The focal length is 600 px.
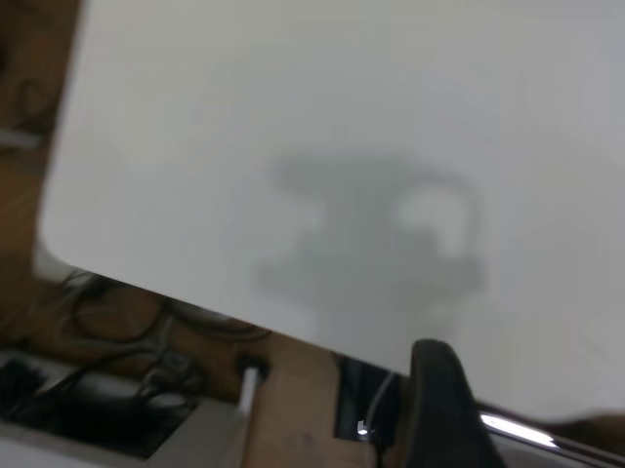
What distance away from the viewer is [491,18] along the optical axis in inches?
16.08

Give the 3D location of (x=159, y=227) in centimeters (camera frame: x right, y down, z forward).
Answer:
(-12.0, -1.0, 45.1)

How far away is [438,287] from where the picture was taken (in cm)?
42.3

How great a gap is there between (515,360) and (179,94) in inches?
12.10

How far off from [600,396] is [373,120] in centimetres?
24.5

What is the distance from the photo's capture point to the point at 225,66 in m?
0.44

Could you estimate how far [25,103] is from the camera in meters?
0.93

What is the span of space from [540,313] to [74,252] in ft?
1.13

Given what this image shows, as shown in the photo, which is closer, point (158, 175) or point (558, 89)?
point (558, 89)

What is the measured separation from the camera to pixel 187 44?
0.44 metres

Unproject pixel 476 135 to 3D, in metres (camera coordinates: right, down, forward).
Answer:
(0.108, -0.073, 0.414)

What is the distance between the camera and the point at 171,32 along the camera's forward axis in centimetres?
44.1

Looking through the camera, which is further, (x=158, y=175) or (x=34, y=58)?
(x=34, y=58)

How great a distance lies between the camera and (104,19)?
0.45 metres

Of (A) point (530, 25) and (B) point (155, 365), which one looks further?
(B) point (155, 365)

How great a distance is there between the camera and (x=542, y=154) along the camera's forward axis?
409 millimetres

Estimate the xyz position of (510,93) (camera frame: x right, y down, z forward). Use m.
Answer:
(0.130, -0.101, 0.409)

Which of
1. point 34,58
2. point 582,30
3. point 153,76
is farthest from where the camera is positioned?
point 34,58

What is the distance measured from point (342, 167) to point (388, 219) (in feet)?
0.17

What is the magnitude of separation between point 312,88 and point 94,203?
187mm

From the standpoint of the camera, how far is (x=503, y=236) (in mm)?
415

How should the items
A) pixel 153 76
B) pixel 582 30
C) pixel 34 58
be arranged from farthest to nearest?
1. pixel 34 58
2. pixel 153 76
3. pixel 582 30

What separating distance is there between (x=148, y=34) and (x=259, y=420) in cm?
67.8
